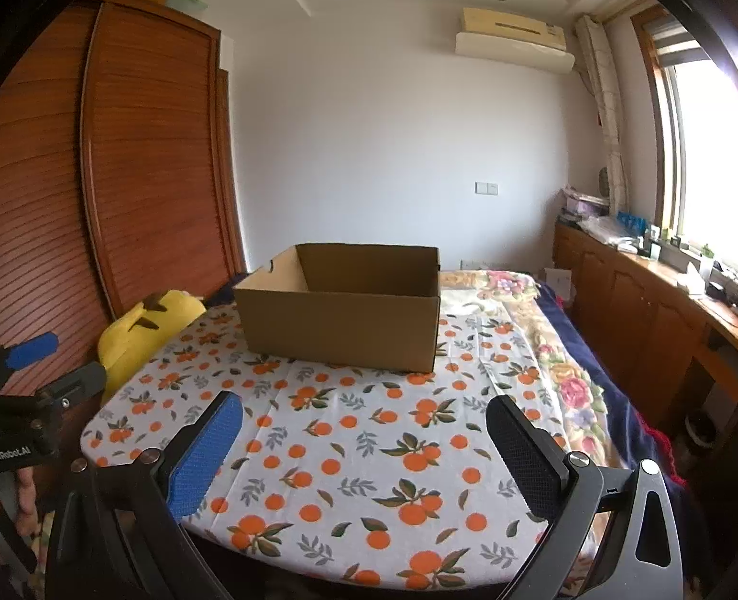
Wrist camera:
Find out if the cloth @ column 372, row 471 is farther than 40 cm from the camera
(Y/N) N
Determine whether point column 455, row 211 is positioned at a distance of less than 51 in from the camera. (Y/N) N
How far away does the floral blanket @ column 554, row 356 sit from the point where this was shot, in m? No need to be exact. About 0.80 m
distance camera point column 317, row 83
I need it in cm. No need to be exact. About 172 cm
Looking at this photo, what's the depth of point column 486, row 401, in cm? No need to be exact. About 35 cm
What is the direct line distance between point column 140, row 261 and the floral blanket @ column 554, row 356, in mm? About 1387 mm
